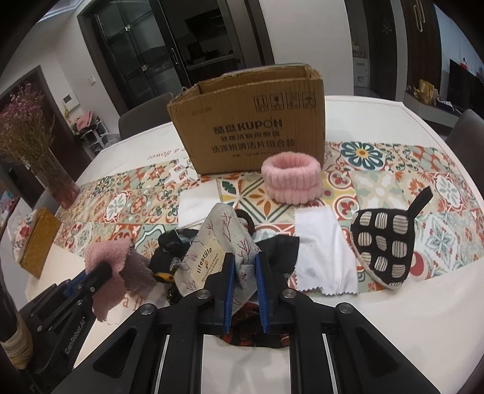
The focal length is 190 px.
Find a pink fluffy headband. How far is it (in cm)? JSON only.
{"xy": [291, 175], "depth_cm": 22.5}
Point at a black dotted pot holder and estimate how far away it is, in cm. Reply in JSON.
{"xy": [382, 234], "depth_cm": 14.6}
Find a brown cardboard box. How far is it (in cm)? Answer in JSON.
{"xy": [236, 119], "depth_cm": 24.0}
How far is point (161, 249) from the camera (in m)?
0.218
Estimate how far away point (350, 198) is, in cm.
23.8
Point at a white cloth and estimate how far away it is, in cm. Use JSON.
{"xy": [326, 260], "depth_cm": 19.0}
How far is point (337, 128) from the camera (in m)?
0.355
